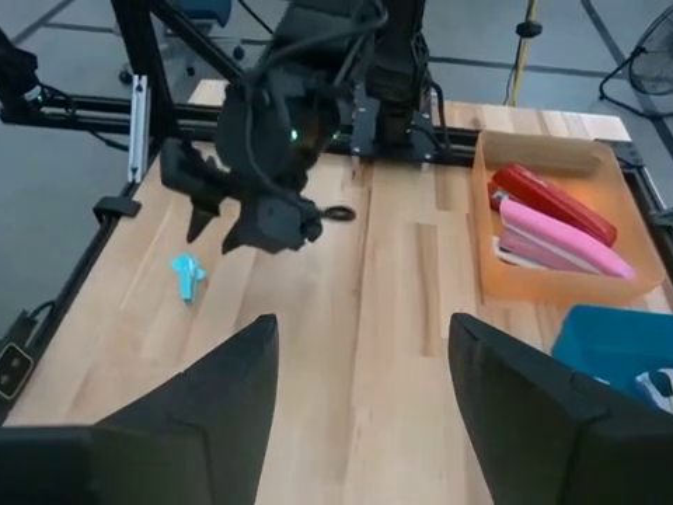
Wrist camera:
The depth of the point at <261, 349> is 8 centimetres.
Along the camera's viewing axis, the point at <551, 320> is 53 centimetres out.
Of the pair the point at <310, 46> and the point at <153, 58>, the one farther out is the point at <153, 58>.
